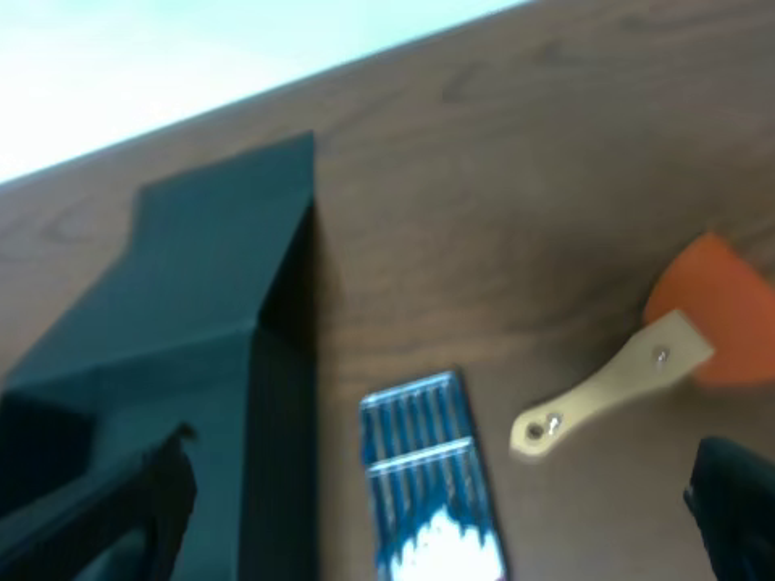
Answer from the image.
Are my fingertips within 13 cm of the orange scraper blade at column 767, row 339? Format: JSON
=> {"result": false}
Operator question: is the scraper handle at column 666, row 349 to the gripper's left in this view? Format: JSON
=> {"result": false}
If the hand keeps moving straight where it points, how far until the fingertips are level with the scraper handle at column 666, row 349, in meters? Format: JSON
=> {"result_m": 0.21}
